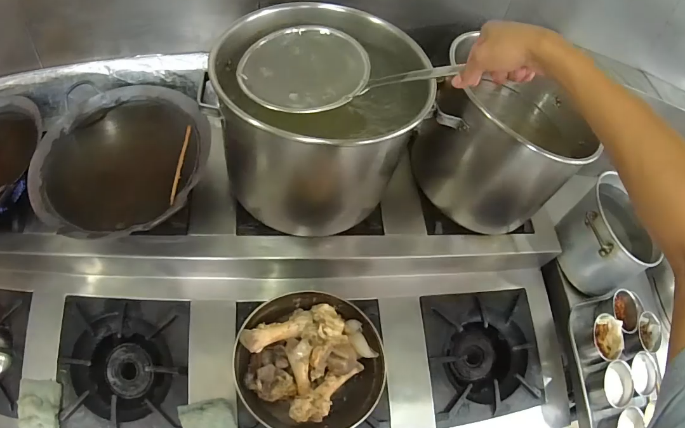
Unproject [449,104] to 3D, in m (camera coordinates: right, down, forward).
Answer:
(0.294, -0.296, 1.010)

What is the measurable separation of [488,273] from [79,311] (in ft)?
3.140

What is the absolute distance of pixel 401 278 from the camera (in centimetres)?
93.4

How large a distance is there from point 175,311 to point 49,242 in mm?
331

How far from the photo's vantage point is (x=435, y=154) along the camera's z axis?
0.814m

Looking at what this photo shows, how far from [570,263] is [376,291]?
0.516m

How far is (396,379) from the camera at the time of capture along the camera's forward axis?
30.06 inches

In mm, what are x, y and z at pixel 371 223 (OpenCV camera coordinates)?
(61, 19, 813)

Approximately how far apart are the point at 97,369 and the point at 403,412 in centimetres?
67.0

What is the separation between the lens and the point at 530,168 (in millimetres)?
715

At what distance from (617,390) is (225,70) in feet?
3.627

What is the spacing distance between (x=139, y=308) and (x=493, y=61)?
80.1 centimetres

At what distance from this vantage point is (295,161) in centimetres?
64.6

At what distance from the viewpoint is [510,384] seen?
30.57 inches

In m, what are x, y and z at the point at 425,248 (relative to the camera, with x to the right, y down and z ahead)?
(0.208, 0.084, 0.964)

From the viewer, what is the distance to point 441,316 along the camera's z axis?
85.1 cm

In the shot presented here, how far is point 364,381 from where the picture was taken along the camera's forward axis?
0.712 meters

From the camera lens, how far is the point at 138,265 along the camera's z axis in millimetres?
813
